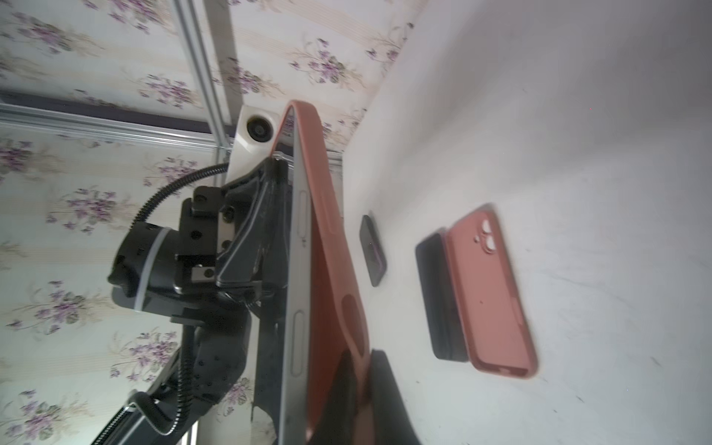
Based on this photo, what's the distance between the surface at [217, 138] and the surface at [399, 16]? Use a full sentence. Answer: The surface at [217, 138] and the surface at [399, 16] sit about 55.8 cm from each other.
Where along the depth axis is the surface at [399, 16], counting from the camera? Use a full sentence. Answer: The surface at [399, 16] lies at roughly 46.1 cm from the camera.
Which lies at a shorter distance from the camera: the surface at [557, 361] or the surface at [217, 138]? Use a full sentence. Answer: In this photo, of the surface at [557, 361] and the surface at [217, 138], the one closer to the camera is the surface at [557, 361].
